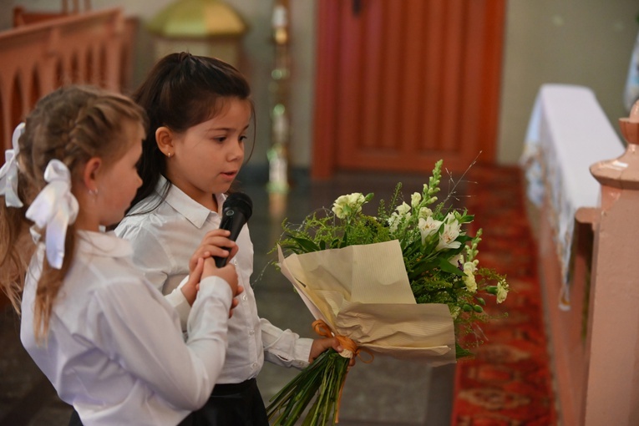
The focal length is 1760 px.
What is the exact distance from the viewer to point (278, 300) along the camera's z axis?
28.3 feet

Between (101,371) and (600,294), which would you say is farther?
(600,294)

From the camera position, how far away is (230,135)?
10.8 ft

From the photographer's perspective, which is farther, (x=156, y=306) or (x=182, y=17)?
(x=182, y=17)

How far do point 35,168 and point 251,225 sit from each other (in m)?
8.56

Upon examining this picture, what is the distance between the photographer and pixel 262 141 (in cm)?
1417

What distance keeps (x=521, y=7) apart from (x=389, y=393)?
7.71 metres

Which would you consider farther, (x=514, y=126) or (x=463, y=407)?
(x=514, y=126)

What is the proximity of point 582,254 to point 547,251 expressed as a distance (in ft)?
9.56

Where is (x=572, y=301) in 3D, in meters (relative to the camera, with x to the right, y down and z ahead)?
(0.90, 0.31, 6.26)

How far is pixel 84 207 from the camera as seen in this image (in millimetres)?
2633

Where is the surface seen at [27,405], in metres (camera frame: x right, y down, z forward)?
(-1.04, 0.69, 6.28)

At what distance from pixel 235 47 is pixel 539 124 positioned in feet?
11.9

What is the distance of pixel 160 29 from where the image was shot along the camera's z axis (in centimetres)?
1292

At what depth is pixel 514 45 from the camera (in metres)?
14.0

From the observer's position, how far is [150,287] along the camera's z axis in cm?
264

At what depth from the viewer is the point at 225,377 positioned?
338 centimetres

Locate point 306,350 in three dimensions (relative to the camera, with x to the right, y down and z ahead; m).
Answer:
(-0.03, 0.28, 3.58)

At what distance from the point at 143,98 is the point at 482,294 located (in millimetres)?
6156

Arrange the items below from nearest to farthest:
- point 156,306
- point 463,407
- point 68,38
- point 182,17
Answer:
point 156,306
point 463,407
point 68,38
point 182,17

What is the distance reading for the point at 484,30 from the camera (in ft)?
45.6

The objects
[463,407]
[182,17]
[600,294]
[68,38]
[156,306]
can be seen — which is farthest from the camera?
[182,17]

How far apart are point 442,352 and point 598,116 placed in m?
5.36
